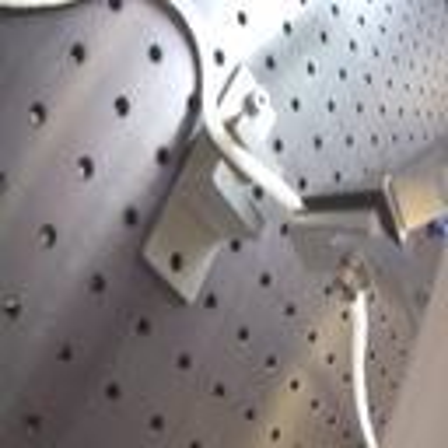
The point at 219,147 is 1.5cm above the tabletop.
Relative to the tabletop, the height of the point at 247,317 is 0.0cm.
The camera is 13.9cm above the tabletop.
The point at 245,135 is 2.6cm above the tabletop.
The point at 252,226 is 2.7cm above the tabletop.
